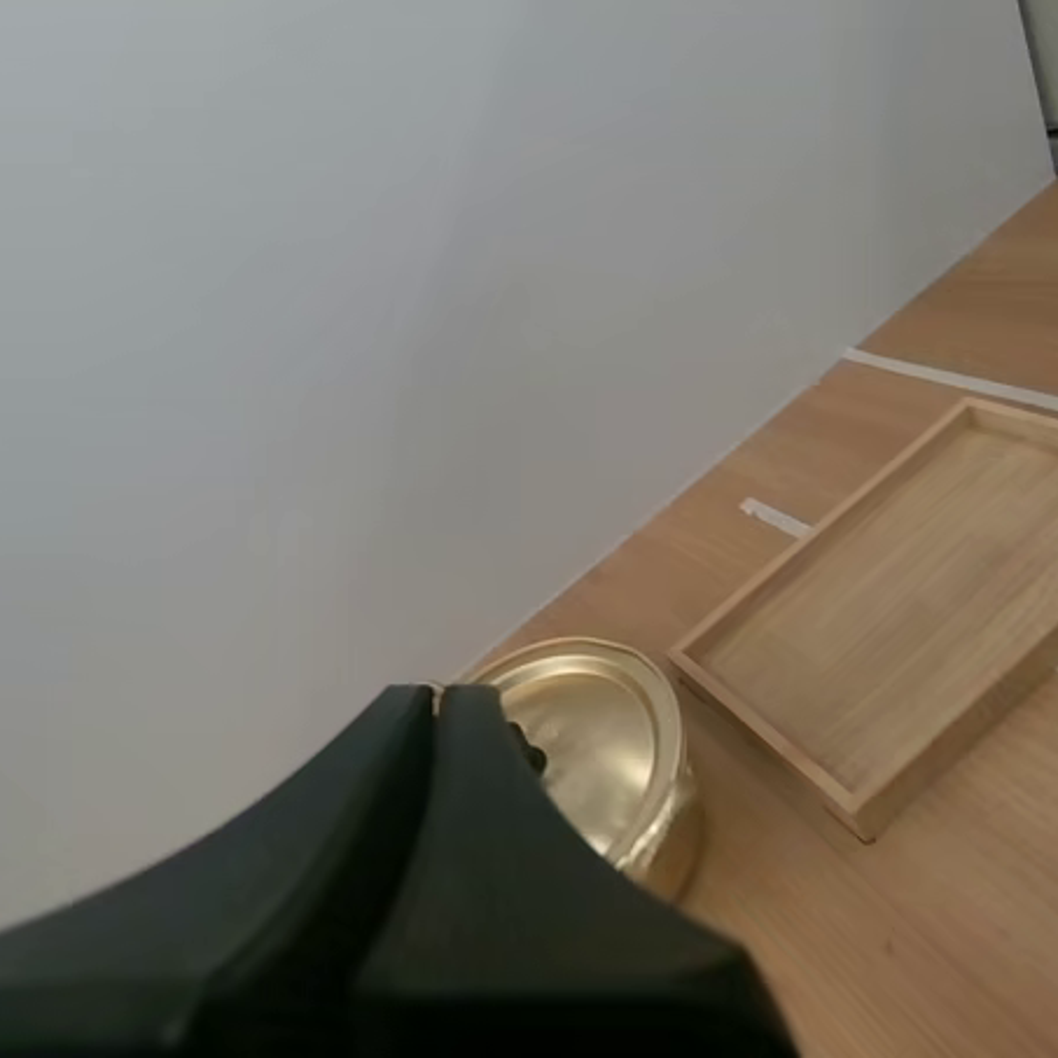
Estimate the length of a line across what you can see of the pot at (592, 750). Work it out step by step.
Real span ≈ 14.4 cm
Edges: (545, 640), (695, 868)
Apparent span = √((695 − 545)² + (868 − 640)²) = 273 px
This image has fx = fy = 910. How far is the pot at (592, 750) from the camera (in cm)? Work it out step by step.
Distance = focal length × real span ÷ apparent span = 910 × 14.4 ÷ 273 = 48.0 cm
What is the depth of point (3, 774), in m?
0.541
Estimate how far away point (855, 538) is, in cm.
55.8
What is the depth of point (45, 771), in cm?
55.1
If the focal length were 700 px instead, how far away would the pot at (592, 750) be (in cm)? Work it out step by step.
Distance = focal length × real span ÷ apparent span = 700 × 14.4 ÷ 273 = 36.9 cm
